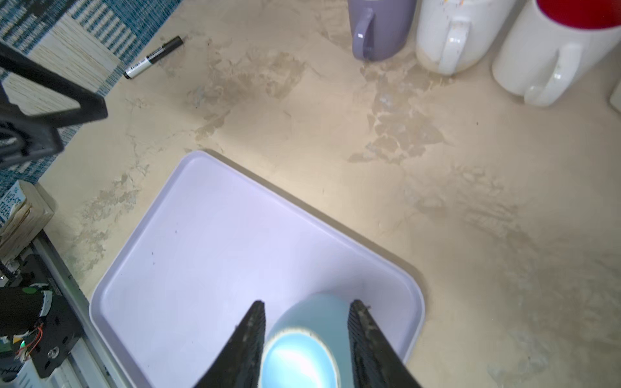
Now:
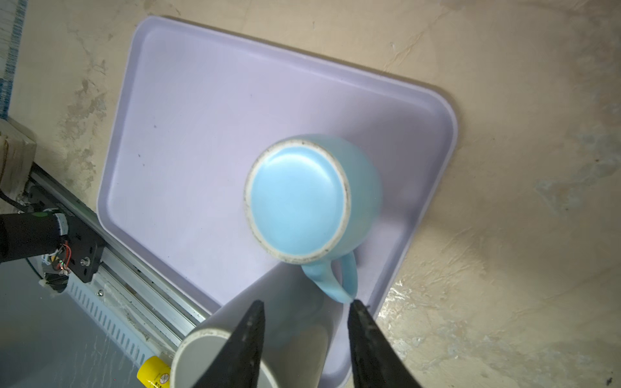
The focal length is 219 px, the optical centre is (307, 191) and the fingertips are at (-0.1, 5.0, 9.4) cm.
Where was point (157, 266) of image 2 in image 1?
[133, 375]
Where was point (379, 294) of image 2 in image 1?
out of view
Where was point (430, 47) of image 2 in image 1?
[406, 233]
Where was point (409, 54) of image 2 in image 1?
[391, 234]
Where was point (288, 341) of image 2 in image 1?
out of view
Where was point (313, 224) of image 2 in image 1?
out of view
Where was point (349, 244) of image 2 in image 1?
out of view
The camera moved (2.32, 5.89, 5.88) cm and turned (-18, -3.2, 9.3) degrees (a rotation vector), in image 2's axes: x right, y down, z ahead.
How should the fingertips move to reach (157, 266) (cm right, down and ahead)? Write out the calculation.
Match in image 1: (133, 375)
Lens distortion: small, but non-square pixels can throw off triangulation
Estimated depth ≈ 27.4 cm
Right of the camera ≈ -18.7 cm
Down from the camera ≈ 8.8 cm
From the fingertips = (right, down, depth) - fingertips = (-18.7, 8.8, 27.4) - (-0.1, 5.0, 9.4) = (-18.6, 3.8, 18.0) cm
Between the fingers? no
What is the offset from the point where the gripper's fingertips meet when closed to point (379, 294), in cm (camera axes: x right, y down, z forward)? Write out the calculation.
Match in image 1: out of view, so can't triangulate
Estimated depth ≈ 18.8 cm
Right of the camera ≈ 6.3 cm
Down from the camera ≈ 8.3 cm
From the fingertips = (right, down, depth) - fingertips = (6.3, 8.3, 18.8) - (-0.1, 5.0, 9.4) = (6.4, 3.3, 9.4) cm
Between the fingers? no
